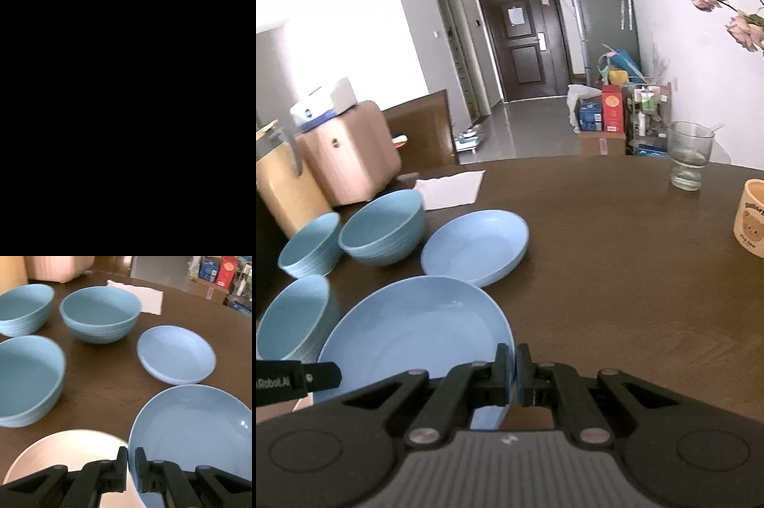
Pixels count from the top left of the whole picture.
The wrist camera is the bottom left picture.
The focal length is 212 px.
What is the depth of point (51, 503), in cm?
6.9
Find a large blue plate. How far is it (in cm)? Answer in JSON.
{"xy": [201, 432], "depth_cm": 19.4}
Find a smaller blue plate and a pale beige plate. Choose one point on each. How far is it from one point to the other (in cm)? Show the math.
Smaller blue plate: at (175, 354), depth ≈ 39.3 cm
Pale beige plate: at (65, 455), depth ≈ 25.8 cm
Gap in the image plane ≈ 23.2 cm
Depth gap = 39.3 − 25.8 = 13.5 cm
Distance = √(gap in the image plane² + depth gap²) = √(23.2² + 13.5²) = 26.8 cm
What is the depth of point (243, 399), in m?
0.36
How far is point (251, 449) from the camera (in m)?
0.18
